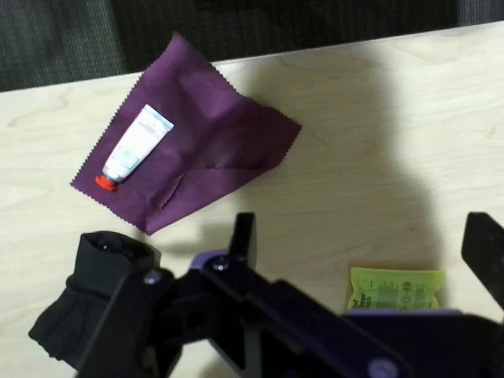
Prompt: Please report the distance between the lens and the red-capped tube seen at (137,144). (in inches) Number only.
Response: 13.8

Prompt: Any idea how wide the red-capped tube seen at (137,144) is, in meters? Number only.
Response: 0.026

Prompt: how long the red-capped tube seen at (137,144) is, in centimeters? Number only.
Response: 8.8

